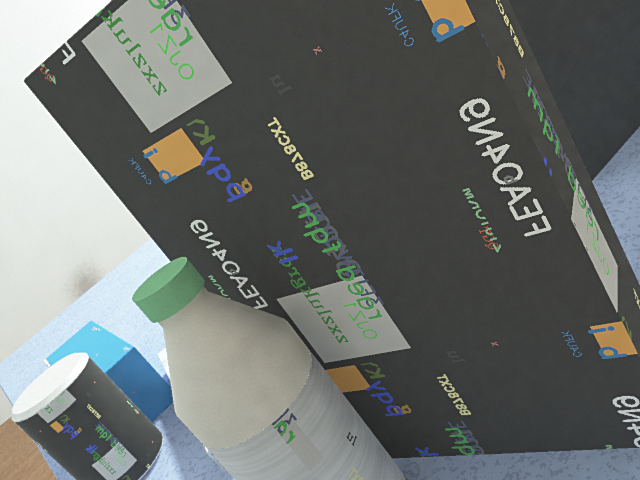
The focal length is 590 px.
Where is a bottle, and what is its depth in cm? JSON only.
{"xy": [255, 388], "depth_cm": 25.3}
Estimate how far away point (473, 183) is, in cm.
22.6
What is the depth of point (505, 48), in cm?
21.0
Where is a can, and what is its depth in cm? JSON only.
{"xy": [87, 422], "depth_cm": 47.1}
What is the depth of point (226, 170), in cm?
27.0
